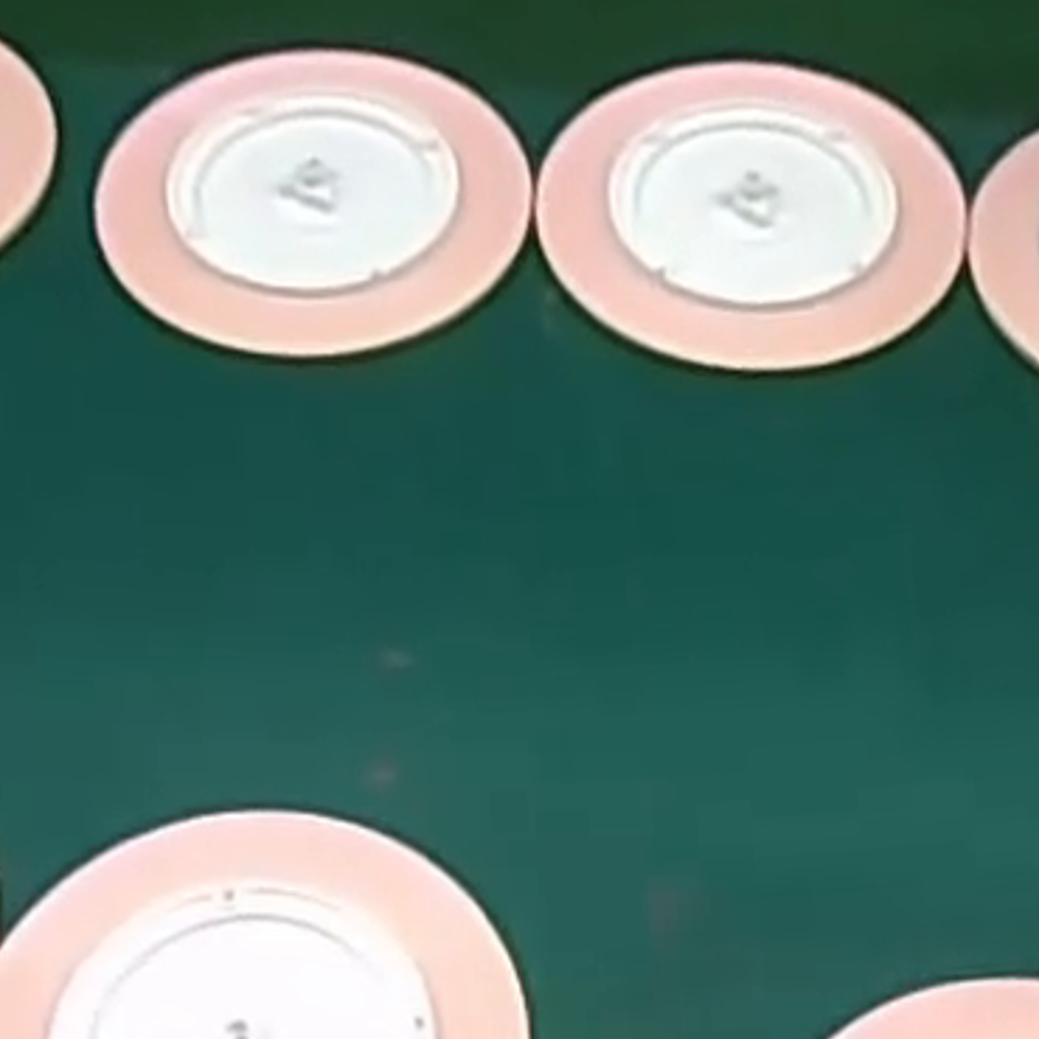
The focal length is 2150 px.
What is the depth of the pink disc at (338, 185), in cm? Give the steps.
Opposite edges: (92, 204), (532, 204)
Physical size ≈ 10.5 cm
Apparent size = 532 - 92 = 440 px
Distance = focal length · physical size / apparent size = 2150 · 10.5 / 440 = 51.3 cm
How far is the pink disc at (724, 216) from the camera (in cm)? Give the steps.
Opposite edges: (534, 216), (965, 216)
Physical size ≈ 10.4 cm
Apparent size = 965 - 534 = 431 px
Distance = focal length · physical size / apparent size = 2150 · 10.4 / 431 = 51.9 cm
